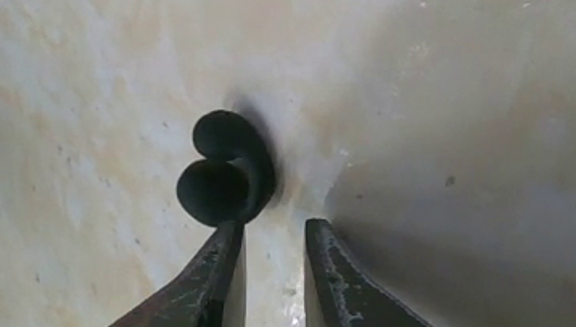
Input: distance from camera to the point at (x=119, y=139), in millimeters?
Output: ~213 millimeters
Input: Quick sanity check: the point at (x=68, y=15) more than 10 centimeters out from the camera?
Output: Yep
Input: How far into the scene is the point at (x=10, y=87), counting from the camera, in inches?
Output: ~11 inches
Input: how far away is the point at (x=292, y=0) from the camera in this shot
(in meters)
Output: ~0.14 meters
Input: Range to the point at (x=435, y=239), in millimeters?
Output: ~128 millimeters
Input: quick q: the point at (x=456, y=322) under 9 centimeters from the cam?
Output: Nope
